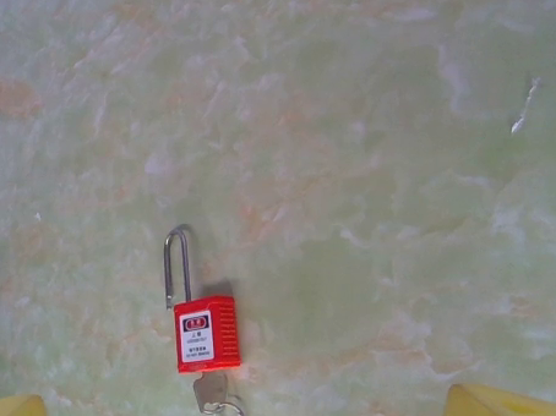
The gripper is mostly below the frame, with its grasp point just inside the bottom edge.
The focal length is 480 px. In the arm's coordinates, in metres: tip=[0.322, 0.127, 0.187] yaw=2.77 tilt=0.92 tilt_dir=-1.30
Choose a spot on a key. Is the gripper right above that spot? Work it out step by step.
Key: at (208, 393)
Spot straight below the gripper: (474, 371)
Gap right in the picture ~ -0.153 m
Gap up in the picture ~ -0.013 m
Picture right, in the arm's axes = (cos(yaw), sin(yaw)) = (cos(2.77), sin(2.77)) = (-0.932, 0.363)
Picture up, in the arm's axes = (-sin(yaw), cos(yaw)) = (-0.363, -0.932)
Move = gap right * picture right + gap up * picture up = -0.153 * (-0.932, 0.363) + (-0.013) * (-0.363, -0.932) = (0.147, -0.043) m
New position = tip + move = (0.322, 0.127) + (0.147, -0.043) = (0.469, 0.084) m
Length of the move = sqrt(0.147**2 + (-0.043)**2) = 0.153 m
Lined up (within 0.02 m)? 0.153 >= 0.02, so no
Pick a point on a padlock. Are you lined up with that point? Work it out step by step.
Padlock: at (207, 333)
Spot straight below the gripper: (474, 371)
Gap right in the picture ~ -0.147 m
Gap up in the picture ~ 0.023 m
Picture right, in the arm's axes = (cos(yaw), sin(yaw)) = (cos(2.77), sin(2.77)) = (-0.932, 0.363)
Picture up, in the arm's axes = (-sin(yaw), cos(yaw)) = (-0.363, -0.932)
Move = gap right * picture right + gap up * picture up = -0.147 * (-0.932, 0.363) + 0.023 * (-0.363, -0.932) = (0.129, -0.075) m
New position = tip + move = (0.322, 0.127) + (0.129, -0.075) = (0.451, 0.052) m
Length of the move = sqrt(0.129**2 + (-0.075)**2) = 0.149 m
Lined up (within 0.02 m)? 0.149 >= 0.02, so no
